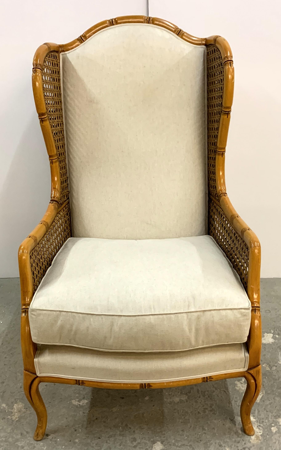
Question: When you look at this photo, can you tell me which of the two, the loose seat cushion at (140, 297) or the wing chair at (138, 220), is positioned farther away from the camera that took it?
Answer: the wing chair

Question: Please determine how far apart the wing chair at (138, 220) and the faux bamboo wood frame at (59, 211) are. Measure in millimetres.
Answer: 249 millimetres

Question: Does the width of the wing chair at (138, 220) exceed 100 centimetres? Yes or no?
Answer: no

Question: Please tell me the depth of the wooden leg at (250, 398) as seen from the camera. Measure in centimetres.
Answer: 133.6 centimetres

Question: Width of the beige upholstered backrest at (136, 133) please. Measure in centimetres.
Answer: 43.7 centimetres

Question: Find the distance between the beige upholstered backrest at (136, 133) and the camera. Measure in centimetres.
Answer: 159.9 centimetres

